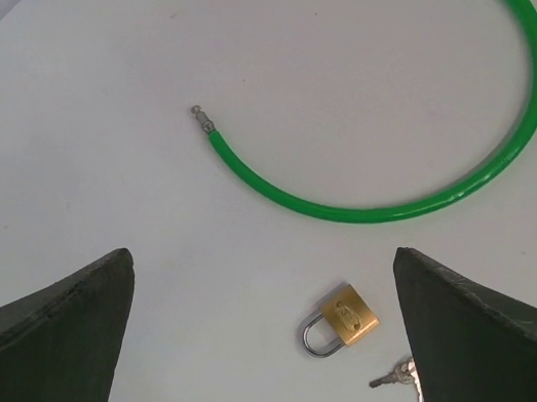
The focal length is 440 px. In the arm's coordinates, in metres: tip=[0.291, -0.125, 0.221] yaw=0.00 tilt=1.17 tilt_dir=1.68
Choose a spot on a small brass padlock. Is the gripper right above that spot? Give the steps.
Small brass padlock: pixel (347, 312)
Where the gripper would land: (333, 297)
Offset right in the picture ≈ 0.010 m
Offset up in the picture ≈ -0.011 m
Picture right, in the arm's axes = (cos(yaw), sin(yaw)) = (cos(0.00), sin(0.00)) = (1.000, 0.000)
Picture up, in the arm's axes = (-sin(yaw), cos(yaw)) = (0.000, 1.000)
Move = offset right * picture right + offset up * picture up = 0.010 * (1.000, 0.000) + (-0.011) * (0.000, 1.000) = (0.010, -0.011) m
New position = tip + move = (0.291, -0.125) + (0.010, -0.011) = (0.301, -0.136) m
Distance to move = sqrt(0.010^2 + (-0.011)^2) = 0.015 m
Lined up (within 0.02 m)? 0.015 < 0.02, so yes
